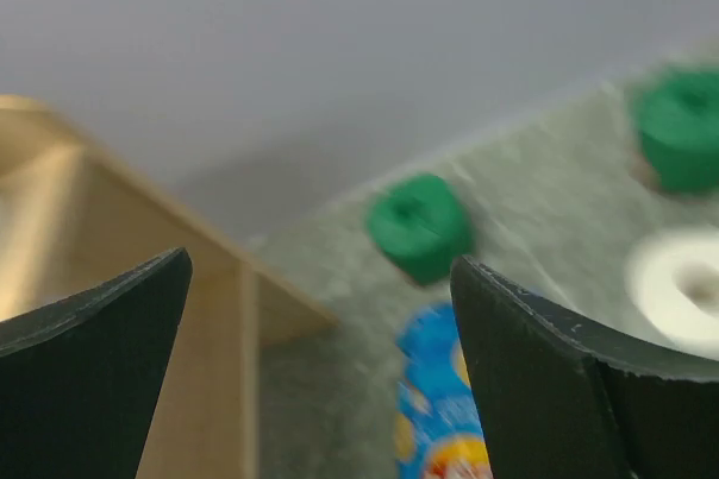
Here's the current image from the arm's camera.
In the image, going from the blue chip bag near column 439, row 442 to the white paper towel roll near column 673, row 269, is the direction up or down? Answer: up
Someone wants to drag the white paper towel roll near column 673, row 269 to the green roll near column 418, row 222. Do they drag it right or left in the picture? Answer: left
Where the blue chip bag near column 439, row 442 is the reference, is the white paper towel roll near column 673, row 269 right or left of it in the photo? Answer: right
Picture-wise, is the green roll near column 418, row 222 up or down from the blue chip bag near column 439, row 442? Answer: up
